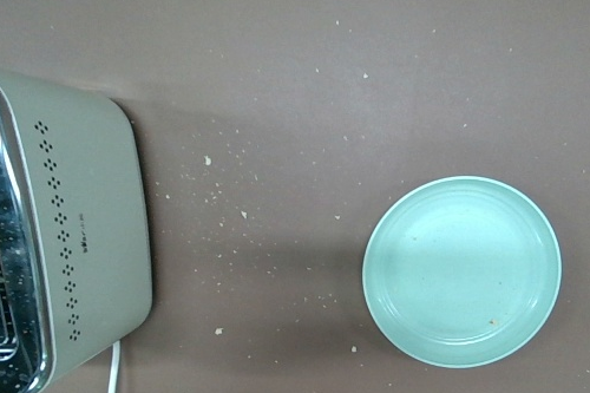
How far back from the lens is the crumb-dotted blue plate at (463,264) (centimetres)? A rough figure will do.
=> Depth: 48 centimetres.
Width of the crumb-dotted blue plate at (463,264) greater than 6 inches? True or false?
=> True.
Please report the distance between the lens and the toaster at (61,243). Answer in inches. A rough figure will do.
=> Depth: 13 inches.
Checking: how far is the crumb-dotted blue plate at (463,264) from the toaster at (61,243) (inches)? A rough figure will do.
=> I get 14 inches.
